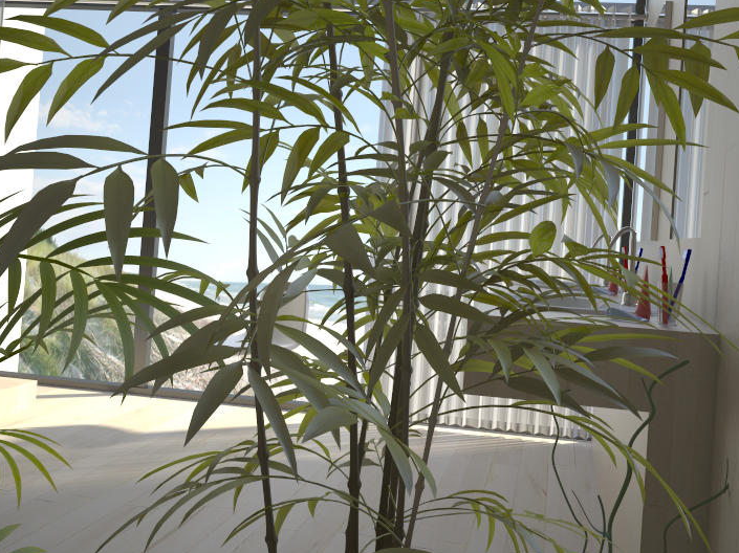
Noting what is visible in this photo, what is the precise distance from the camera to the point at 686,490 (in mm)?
1953

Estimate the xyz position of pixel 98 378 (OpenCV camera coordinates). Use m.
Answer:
(-4.17, 1.56, 14.63)

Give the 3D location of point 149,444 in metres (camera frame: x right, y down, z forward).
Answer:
(-0.91, 0.69, 3.92)

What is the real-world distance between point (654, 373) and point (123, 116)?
44.4 ft

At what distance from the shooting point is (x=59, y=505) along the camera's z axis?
3.05m

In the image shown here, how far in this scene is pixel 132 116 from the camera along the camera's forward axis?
14.5m

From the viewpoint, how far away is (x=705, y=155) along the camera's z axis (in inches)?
89.0

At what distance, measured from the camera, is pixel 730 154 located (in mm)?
1929

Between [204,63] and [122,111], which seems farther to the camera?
[122,111]

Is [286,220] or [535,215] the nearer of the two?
[535,215]

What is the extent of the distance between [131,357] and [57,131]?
14.1 metres

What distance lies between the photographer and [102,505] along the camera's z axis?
308 centimetres

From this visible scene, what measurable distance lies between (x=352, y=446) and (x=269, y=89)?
0.38 m

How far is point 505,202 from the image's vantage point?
931 millimetres

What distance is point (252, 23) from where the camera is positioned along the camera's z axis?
2.15ft

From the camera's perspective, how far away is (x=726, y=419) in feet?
5.93

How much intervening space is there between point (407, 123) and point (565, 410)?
159 cm

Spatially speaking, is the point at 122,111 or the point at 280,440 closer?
the point at 280,440

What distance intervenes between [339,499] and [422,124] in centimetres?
201

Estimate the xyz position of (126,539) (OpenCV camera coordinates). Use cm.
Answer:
(-70, 76, 277)

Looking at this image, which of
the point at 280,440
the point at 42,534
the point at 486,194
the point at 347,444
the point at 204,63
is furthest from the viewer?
the point at 347,444

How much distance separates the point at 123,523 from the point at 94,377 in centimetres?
1221

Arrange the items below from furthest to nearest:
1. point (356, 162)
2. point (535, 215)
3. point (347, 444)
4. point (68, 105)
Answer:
1. point (356, 162)
2. point (68, 105)
3. point (535, 215)
4. point (347, 444)
